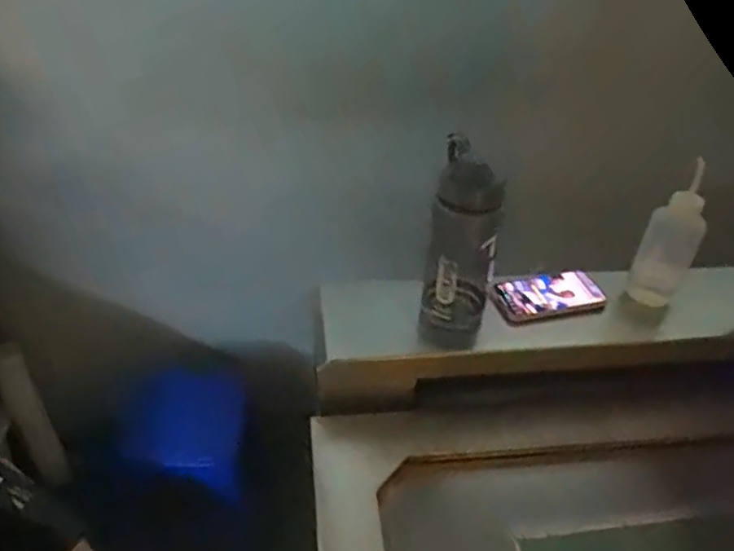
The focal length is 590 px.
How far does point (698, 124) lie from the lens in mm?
884

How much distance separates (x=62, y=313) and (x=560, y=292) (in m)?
1.160

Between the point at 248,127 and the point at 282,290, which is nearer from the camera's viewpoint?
the point at 248,127

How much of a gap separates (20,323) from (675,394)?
1390mm

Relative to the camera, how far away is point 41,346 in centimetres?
145.2

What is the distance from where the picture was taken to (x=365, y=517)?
806 mm

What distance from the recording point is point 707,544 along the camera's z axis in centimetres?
75.0

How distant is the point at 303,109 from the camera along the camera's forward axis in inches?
39.11

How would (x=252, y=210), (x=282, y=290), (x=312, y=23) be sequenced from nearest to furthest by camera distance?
1. (x=312, y=23)
2. (x=252, y=210)
3. (x=282, y=290)

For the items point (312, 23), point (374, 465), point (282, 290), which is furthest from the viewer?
point (282, 290)

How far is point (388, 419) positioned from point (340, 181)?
59.3cm

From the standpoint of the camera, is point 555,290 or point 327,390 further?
point 555,290

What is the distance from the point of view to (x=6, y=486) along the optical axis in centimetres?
32.1

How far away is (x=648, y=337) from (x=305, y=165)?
70.1 centimetres

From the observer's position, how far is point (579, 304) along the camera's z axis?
34.70 inches

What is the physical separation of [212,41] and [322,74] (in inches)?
10.24

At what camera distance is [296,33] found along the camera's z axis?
75.8 centimetres

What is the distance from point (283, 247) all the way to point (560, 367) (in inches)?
29.63

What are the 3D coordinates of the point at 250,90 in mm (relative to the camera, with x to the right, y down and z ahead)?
(-170, -270, 859)

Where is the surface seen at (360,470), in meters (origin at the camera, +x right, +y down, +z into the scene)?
(-0.009, 0.274, 0.825)

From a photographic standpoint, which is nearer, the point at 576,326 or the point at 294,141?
the point at 576,326

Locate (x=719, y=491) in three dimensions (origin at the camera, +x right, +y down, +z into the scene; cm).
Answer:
(48.4, 29.7, 80.7)

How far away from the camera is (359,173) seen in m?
1.273
